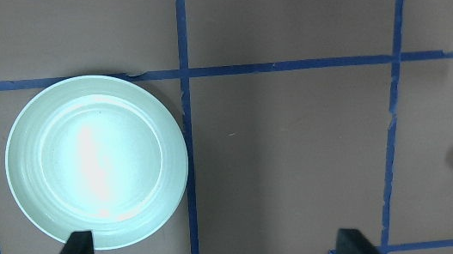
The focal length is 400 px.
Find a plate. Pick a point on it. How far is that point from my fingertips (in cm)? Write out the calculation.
Where the fingertips would meet: pixel (213, 241), depth ≈ 15.9 cm
Plate: pixel (96, 154), depth ≈ 45.4 cm
Ahead = object depth - fingertip depth = 45.4 - 15.9 = 29.5 cm
Right of the fingertips ≈ -11.1 cm
Down from the fingertips ≈ -2.7 cm
Straight-line distance = √(ahead² + right² + down²) = √(29.5² + (-11.1)² + (-2.7)²) = 31.6 cm
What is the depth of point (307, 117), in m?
0.46
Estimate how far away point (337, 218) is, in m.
0.49
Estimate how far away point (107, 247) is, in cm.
46.7
